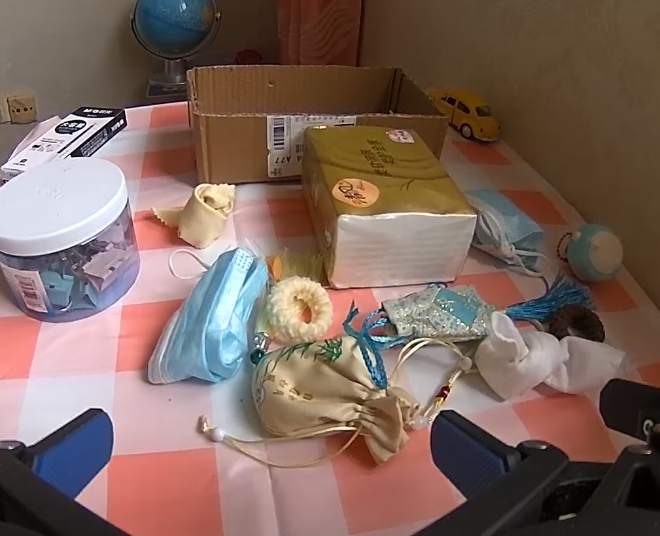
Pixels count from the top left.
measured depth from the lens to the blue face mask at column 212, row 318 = 24.4 centimeters
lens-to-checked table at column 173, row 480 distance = 20.9 centimeters
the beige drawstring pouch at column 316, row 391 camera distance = 23.3 centimeters
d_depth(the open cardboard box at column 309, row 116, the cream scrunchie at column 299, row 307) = 8.3 centimeters
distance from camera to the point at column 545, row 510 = 8.5 centimeters
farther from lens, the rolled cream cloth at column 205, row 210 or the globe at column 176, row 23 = the globe
